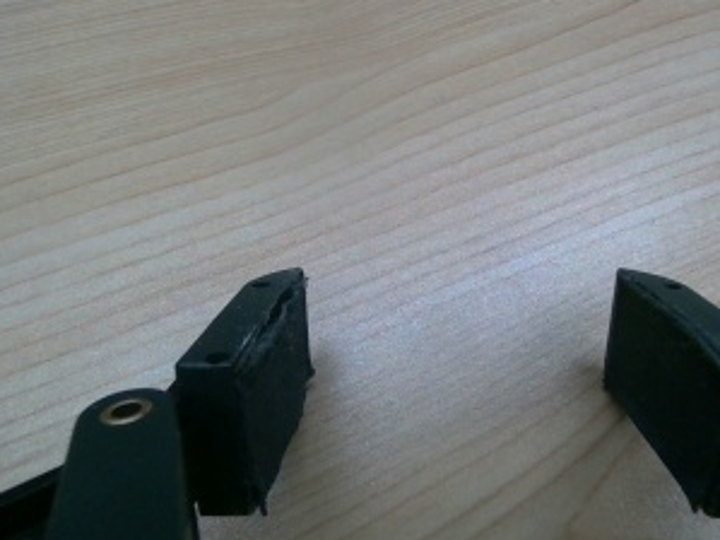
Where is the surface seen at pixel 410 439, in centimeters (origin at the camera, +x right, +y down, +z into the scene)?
(1.0, 3.3, 10.0)

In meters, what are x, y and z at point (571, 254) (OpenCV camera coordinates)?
(0.049, -0.004, 0.118)

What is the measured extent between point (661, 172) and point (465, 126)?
52mm

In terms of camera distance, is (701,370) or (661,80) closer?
(701,370)

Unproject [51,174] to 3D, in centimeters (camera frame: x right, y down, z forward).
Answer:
(-7.9, -2.5, 14.3)

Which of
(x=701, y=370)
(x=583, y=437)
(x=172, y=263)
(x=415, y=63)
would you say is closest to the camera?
(x=701, y=370)

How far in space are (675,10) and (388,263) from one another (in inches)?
5.17

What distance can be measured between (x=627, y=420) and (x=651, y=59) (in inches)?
4.40

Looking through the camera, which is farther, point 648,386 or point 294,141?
point 294,141

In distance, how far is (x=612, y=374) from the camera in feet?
0.326

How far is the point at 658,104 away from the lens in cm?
13.9

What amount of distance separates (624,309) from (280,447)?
5.9 centimetres

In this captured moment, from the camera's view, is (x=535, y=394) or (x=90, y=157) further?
(x=90, y=157)

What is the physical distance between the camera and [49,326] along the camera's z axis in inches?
4.71

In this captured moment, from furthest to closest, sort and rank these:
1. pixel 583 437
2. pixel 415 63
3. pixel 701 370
pixel 415 63 > pixel 583 437 > pixel 701 370

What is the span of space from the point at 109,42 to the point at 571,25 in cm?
14.4

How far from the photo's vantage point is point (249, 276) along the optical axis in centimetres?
12.2

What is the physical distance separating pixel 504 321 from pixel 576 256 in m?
0.025

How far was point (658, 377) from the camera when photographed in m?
0.073

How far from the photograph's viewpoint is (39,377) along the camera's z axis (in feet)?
0.373

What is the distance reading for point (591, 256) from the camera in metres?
0.117

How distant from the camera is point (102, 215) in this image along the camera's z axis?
5.29 inches

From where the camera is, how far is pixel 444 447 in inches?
3.89
